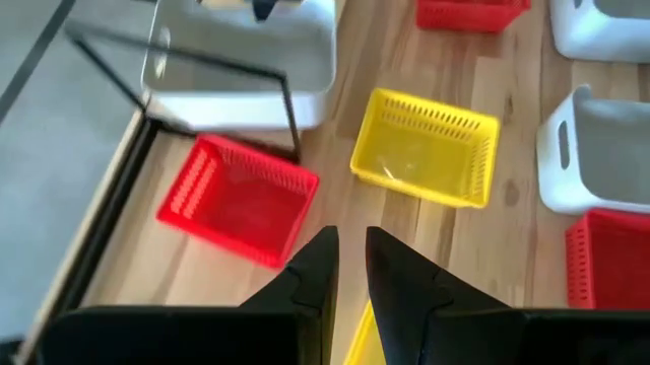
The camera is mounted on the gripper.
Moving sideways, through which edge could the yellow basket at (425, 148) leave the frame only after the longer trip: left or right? Left
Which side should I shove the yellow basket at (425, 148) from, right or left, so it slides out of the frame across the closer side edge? Left
